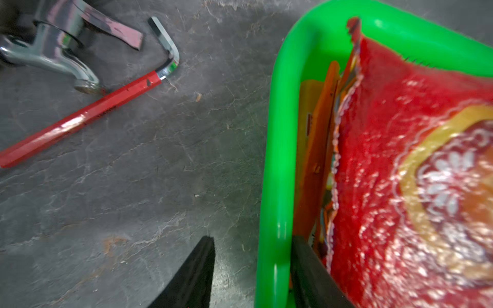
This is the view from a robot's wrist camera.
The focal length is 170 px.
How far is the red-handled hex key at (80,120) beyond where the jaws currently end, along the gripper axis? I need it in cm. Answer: Still 7.2 cm.
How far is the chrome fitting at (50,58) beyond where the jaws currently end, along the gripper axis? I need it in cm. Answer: Still 8.2 cm.
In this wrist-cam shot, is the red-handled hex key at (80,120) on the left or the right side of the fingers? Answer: The answer is left.
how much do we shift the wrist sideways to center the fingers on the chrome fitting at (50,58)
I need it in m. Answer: Best guess: 0.149 m left.
